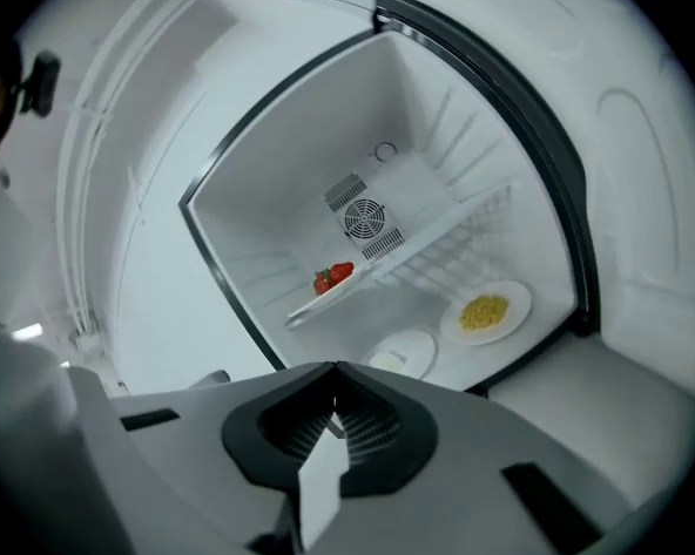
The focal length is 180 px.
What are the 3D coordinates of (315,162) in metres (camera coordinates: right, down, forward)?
(-0.056, -0.207, 0.283)

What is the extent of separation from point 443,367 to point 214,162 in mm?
421

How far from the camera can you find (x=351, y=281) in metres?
0.21

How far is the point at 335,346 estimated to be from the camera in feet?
1.06

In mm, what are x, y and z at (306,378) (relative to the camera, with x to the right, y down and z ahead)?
(-20, 50, 80)

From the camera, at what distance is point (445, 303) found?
363mm

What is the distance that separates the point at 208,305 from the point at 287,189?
28.99 inches

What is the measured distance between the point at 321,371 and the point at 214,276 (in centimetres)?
21.2

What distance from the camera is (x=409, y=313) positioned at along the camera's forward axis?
0.38 metres

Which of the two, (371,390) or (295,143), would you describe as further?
(295,143)

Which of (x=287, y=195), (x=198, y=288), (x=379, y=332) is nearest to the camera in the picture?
(x=287, y=195)

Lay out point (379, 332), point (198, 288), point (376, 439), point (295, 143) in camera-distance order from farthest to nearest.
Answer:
1. point (198, 288)
2. point (379, 332)
3. point (295, 143)
4. point (376, 439)

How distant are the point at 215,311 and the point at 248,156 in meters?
0.77

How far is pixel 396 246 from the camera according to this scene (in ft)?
1.18

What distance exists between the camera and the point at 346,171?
346 mm

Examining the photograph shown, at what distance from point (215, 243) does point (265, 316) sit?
0.12 m

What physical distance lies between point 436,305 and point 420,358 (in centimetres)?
15.2

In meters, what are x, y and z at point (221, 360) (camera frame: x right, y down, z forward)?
(-0.668, 0.447, 0.767)

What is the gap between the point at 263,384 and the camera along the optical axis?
0.07 metres

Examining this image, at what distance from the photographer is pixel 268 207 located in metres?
0.32

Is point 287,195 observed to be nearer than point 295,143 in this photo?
No

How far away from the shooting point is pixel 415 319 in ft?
1.25

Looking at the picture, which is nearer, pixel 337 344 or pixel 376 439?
pixel 376 439
